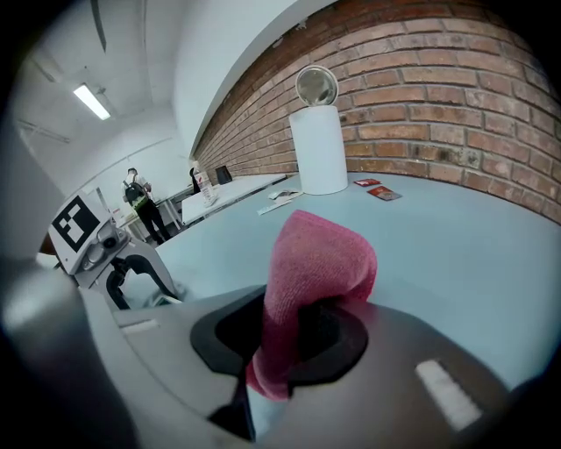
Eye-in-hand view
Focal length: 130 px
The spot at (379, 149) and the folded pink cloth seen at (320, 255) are 494mm apart.
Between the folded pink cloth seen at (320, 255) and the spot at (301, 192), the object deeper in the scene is the spot at (301, 192).
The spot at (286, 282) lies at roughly 78mm from the camera.
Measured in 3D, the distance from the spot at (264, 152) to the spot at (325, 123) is 660mm.
